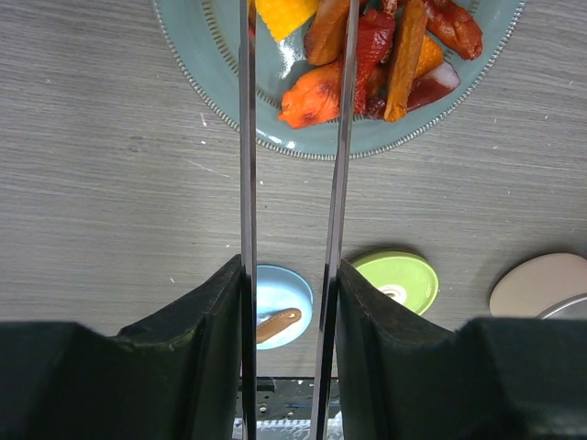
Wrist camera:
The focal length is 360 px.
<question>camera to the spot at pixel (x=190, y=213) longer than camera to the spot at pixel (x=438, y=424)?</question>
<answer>yep</answer>
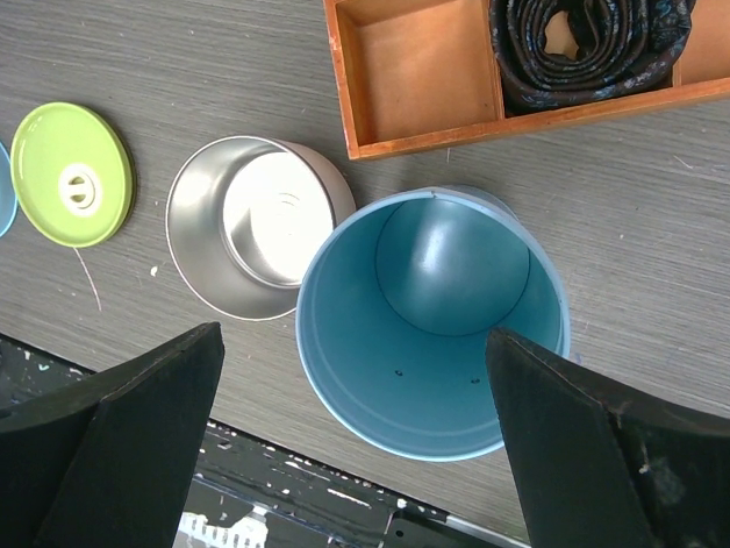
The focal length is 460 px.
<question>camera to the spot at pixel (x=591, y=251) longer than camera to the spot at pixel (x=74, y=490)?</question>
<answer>yep</answer>
